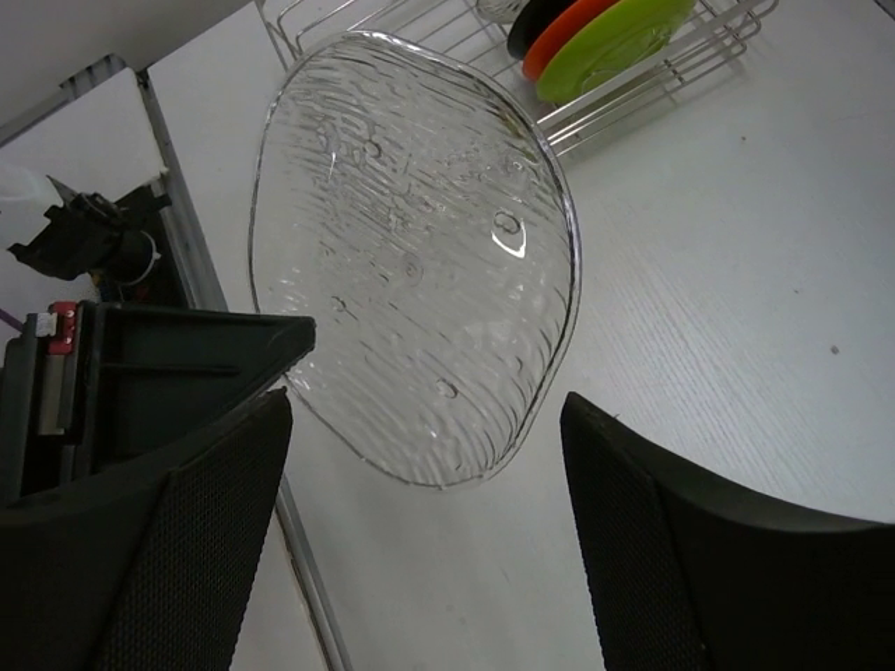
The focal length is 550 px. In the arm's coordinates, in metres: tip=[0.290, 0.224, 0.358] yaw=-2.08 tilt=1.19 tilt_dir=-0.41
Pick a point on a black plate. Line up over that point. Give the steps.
Black plate: at (529, 28)
Going straight down, the gripper lands at: (537, 473)
Gap right in the picture ~ 0.018 m
Gap up in the picture ~ 0.363 m
Picture right, in the arm's axes = (cos(yaw), sin(yaw)) = (cos(-2.08), sin(-2.08)) = (-0.487, -0.873)
Picture up, in the arm's axes = (-sin(yaw), cos(yaw)) = (0.873, -0.487)
Move = gap right * picture right + gap up * picture up = 0.018 * (-0.487, -0.873) + 0.363 * (0.873, -0.487) = (0.308, -0.192) m
New position = tip + move = (0.290, 0.224) + (0.308, -0.192) = (0.598, 0.032) m
Length of the move = sqrt(0.308**2 + (-0.192)**2) = 0.363 m
Lined up before moving (within 0.02 m)? 0.363 >= 0.02, so no
